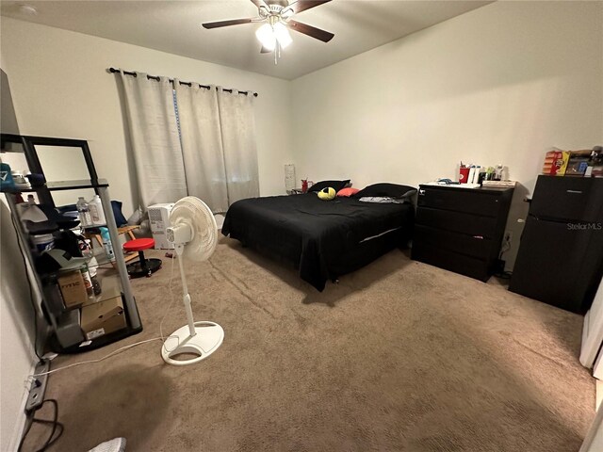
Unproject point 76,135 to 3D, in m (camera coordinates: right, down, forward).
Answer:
(-2.65, -1.07, 2.85)

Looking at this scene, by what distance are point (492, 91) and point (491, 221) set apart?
1329 mm

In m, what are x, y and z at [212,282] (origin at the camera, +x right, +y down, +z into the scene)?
(-0.89, 0.57, 2.40)

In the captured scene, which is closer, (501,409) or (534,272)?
(501,409)

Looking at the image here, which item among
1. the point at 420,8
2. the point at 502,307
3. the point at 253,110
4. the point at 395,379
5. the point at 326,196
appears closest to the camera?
the point at 395,379

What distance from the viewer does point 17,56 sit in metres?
2.45

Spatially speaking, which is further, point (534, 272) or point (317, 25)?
point (317, 25)

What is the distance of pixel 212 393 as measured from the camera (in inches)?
51.1

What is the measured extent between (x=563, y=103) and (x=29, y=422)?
4156 millimetres

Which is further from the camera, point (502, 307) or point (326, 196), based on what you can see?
point (326, 196)

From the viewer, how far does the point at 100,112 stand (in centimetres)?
296

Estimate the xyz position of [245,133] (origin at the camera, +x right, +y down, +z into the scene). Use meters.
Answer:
(-0.94, -1.56, 4.06)

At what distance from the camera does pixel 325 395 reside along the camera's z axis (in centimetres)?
128

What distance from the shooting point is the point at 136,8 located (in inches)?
89.1

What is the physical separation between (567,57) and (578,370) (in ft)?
7.78

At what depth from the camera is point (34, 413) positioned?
1.21m

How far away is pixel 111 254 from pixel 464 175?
10.8 feet

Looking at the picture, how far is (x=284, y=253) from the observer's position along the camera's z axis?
2.36m

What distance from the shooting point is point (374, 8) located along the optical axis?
7.66 feet

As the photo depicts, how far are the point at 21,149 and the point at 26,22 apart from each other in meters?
1.72

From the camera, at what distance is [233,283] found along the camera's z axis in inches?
93.6

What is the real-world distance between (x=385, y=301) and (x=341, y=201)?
5.04ft

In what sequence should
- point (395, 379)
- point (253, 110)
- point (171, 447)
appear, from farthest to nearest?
point (253, 110), point (395, 379), point (171, 447)
